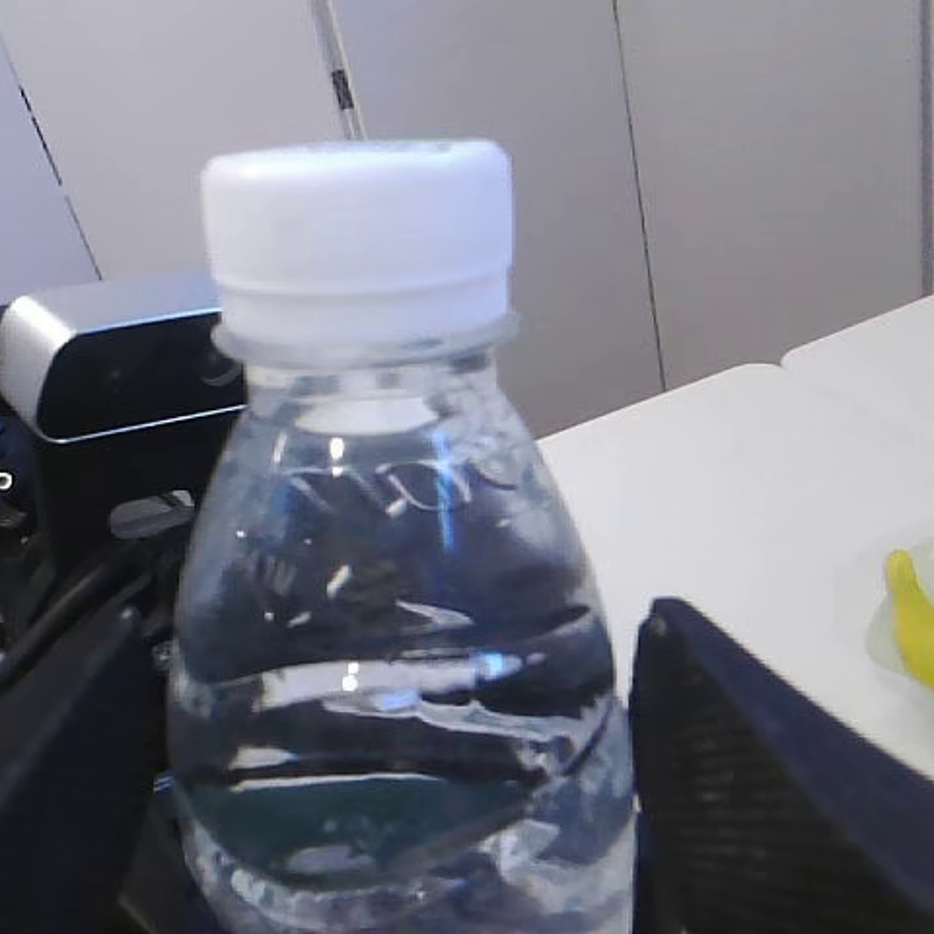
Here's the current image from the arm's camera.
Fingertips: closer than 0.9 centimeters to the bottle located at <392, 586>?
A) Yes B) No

B

